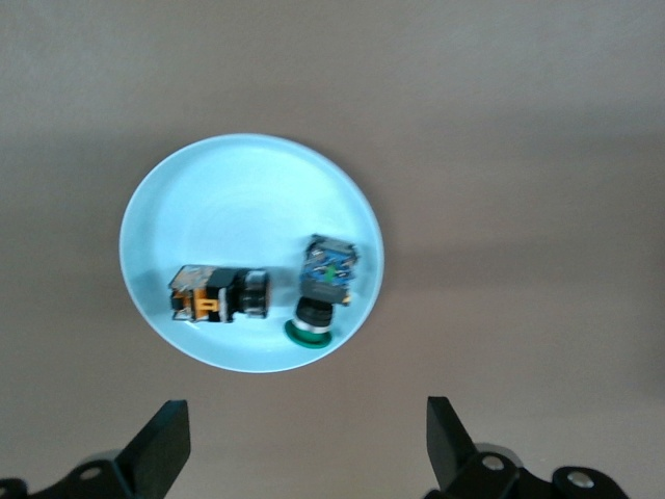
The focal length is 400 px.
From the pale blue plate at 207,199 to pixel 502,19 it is 22.7 cm.
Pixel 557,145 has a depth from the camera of 28.4 cm.
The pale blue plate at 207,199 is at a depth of 28.5 cm.
